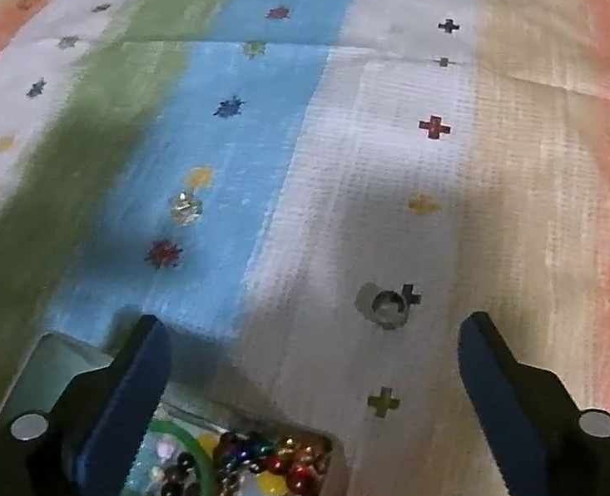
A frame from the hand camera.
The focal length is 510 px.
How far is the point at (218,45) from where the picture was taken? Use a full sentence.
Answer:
The distance from the camera to the point at (218,45) is 38.0 centimeters.
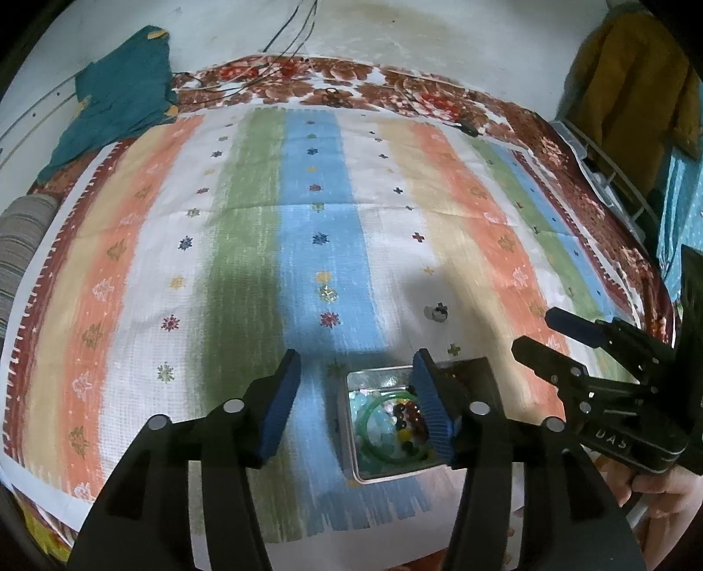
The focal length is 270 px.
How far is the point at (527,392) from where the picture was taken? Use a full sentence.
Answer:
The distance from the camera to the point at (527,392) is 28.7 centimeters.
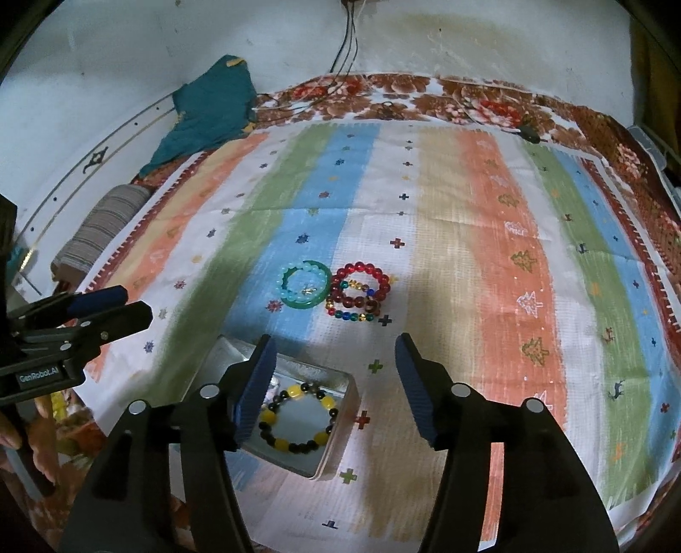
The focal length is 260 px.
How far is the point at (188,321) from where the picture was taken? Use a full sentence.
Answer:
The distance from the camera to the point at (188,321) is 32.6 centimeters.
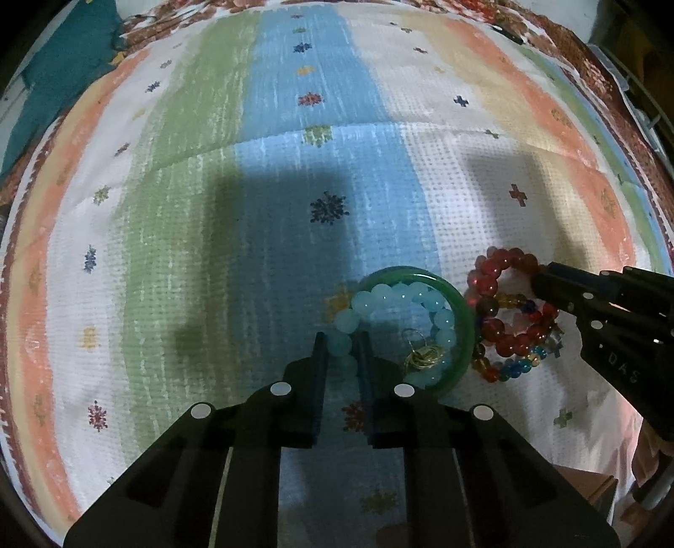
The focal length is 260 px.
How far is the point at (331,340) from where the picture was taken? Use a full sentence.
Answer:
The distance from the camera to the point at (331,340) is 12.1 centimeters.
